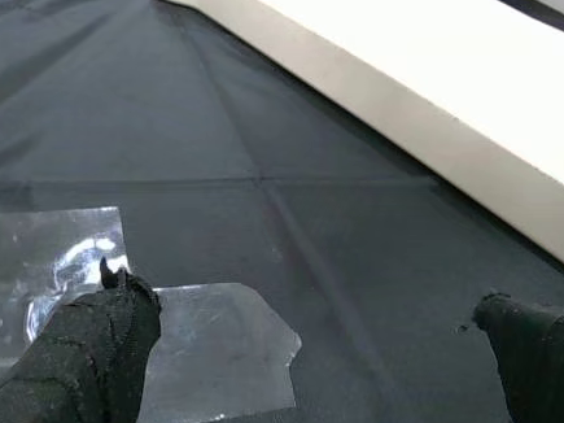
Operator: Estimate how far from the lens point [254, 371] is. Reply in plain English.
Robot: Close to 181 millimeters.
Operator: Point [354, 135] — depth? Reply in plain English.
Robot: About 342 millimeters from the camera.
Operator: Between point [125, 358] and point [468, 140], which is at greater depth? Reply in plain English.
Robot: Point [468, 140] is the more distant one.
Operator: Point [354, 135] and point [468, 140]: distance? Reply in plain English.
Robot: Around 78 millimeters, point to point.
